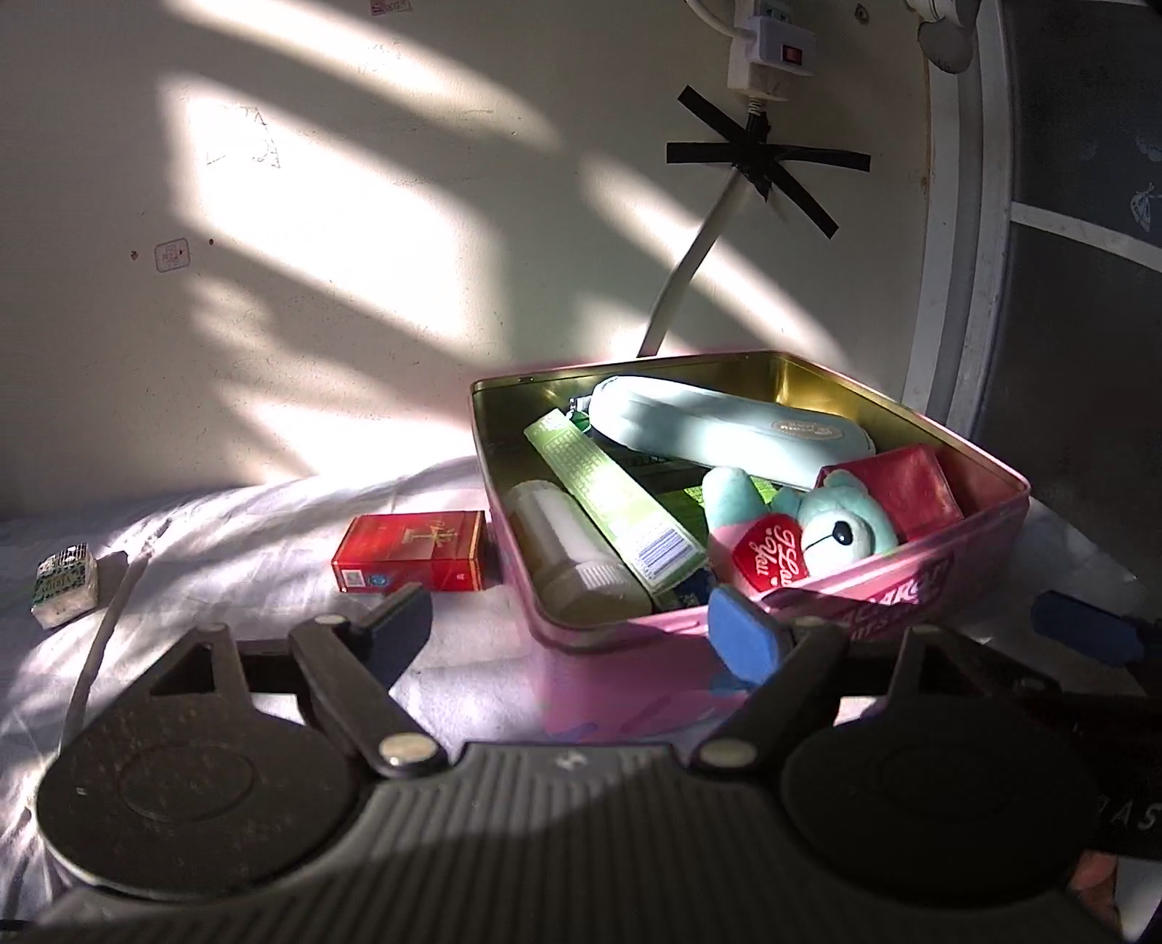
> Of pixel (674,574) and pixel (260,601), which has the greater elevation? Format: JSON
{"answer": "pixel (674,574)"}
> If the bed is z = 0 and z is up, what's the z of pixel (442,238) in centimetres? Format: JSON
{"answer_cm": 18.8}
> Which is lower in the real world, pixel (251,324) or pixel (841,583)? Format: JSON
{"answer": "pixel (841,583)"}
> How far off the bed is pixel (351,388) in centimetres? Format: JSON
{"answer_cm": 7.2}
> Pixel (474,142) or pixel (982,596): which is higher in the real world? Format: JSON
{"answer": "pixel (474,142)"}
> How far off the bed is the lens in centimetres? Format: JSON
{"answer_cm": 20.4}
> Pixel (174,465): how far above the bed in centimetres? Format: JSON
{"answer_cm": 2.9}
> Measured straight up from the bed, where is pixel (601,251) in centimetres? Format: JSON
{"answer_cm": 16.6}
